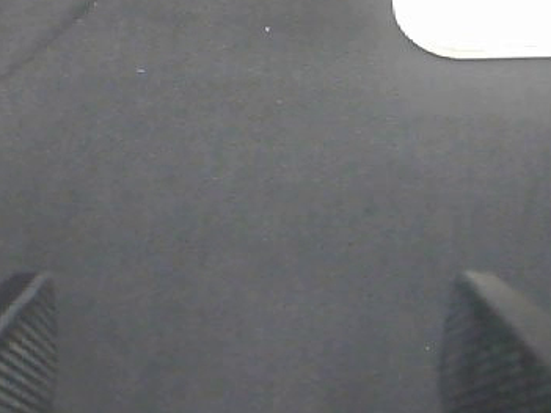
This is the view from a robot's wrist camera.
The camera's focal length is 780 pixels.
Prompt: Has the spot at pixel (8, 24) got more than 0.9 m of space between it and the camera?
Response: no

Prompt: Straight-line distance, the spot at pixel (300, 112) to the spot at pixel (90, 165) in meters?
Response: Taking depth into account, the spot at pixel (300, 112) and the spot at pixel (90, 165) are 0.104 m apart.

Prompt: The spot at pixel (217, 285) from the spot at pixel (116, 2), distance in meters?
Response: Going straight from the spot at pixel (217, 285) to the spot at pixel (116, 2) covers 0.170 m.

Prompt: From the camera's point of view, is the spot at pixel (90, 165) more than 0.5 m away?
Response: no

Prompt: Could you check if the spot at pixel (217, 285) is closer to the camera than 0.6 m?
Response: yes

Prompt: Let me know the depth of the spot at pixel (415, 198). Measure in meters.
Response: From the lens, the spot at pixel (415, 198) is about 0.363 m away.

